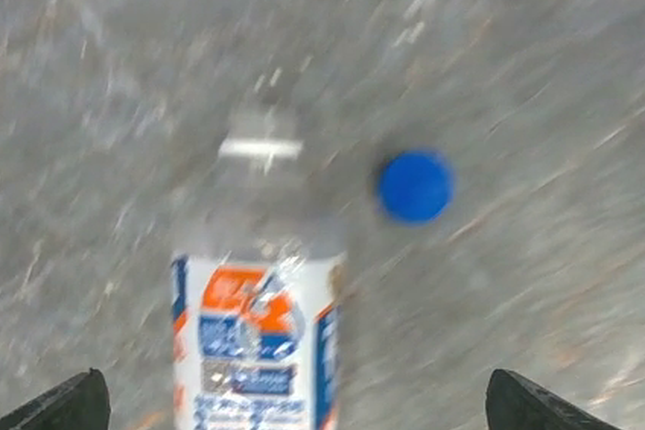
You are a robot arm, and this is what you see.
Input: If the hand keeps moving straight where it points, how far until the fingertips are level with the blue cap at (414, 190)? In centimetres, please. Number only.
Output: 12.7
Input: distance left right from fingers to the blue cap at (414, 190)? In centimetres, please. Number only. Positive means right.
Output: +4.7
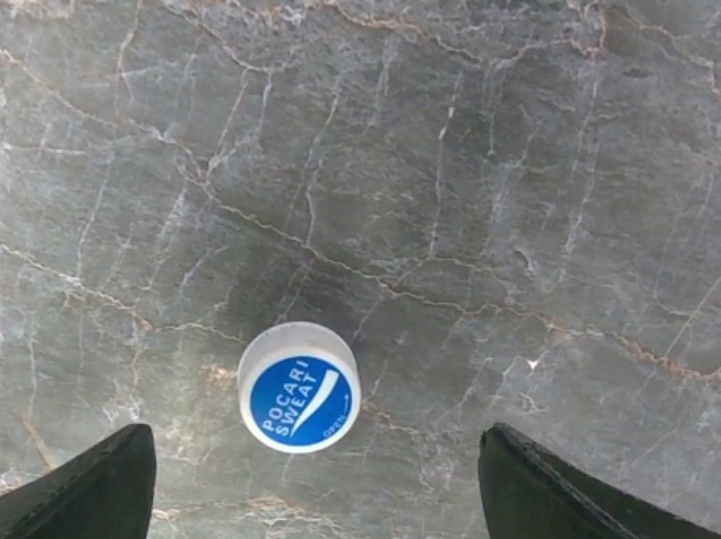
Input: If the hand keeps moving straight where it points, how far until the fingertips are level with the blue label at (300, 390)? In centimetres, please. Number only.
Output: 1.5
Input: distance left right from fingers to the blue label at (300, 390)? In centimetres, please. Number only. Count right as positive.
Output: -0.4
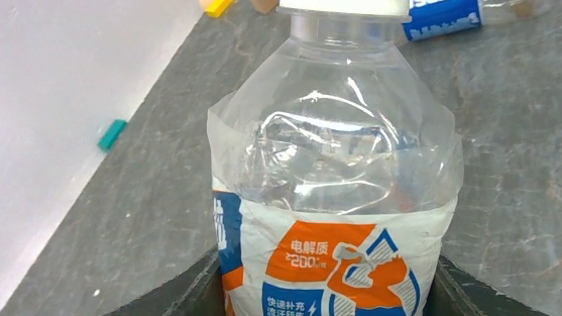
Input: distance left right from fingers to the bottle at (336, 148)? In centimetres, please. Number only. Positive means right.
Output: +0.3
